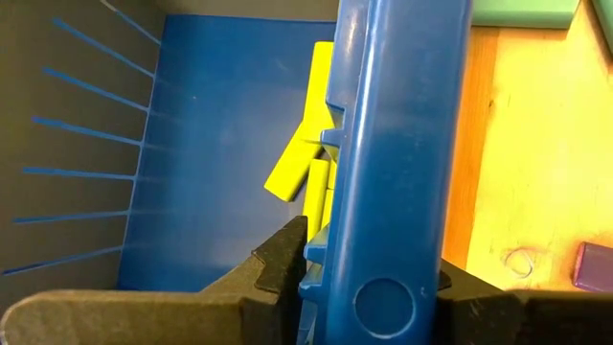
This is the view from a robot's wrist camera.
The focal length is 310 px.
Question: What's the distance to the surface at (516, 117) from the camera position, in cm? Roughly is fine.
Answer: 19cm, roughly.

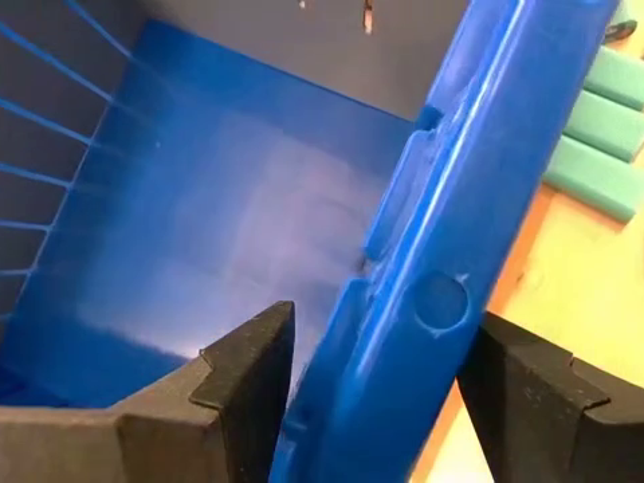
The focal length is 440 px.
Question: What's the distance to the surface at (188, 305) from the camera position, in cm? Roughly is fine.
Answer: 26cm, roughly.

